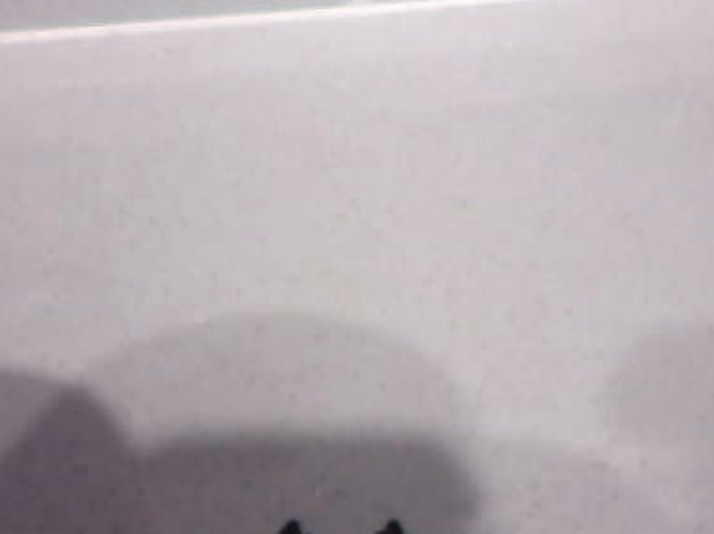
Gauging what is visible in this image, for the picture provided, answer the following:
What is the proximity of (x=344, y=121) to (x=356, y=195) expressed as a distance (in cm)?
3.6

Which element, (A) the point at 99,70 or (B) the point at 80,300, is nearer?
(B) the point at 80,300

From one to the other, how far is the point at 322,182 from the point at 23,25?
0.123m

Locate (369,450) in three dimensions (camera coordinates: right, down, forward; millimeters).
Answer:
(3, 41, 194)

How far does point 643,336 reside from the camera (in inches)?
8.58

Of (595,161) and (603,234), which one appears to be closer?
(603,234)

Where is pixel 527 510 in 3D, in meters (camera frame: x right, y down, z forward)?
(0.037, 0.052, 0.184)

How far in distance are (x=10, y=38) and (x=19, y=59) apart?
11 millimetres

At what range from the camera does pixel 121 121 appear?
274 millimetres

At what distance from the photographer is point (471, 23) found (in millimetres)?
322

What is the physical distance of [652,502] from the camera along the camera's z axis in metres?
0.185

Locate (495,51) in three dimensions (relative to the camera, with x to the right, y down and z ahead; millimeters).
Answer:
(51, -79, 310)

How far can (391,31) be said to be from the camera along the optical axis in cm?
31.7

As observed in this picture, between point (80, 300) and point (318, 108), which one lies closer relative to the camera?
point (80, 300)

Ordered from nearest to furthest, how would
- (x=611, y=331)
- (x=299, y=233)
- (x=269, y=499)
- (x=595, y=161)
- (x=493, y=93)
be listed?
(x=269, y=499), (x=611, y=331), (x=299, y=233), (x=595, y=161), (x=493, y=93)

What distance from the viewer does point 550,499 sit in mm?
186

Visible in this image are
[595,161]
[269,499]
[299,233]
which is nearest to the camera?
[269,499]

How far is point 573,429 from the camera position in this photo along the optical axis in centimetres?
19.8

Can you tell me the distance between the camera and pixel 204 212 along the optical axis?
0.247 metres

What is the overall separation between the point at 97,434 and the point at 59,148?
10.5 cm

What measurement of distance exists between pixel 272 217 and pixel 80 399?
0.073 m

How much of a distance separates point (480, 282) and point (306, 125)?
8.4 centimetres

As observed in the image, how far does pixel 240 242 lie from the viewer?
23.9 centimetres
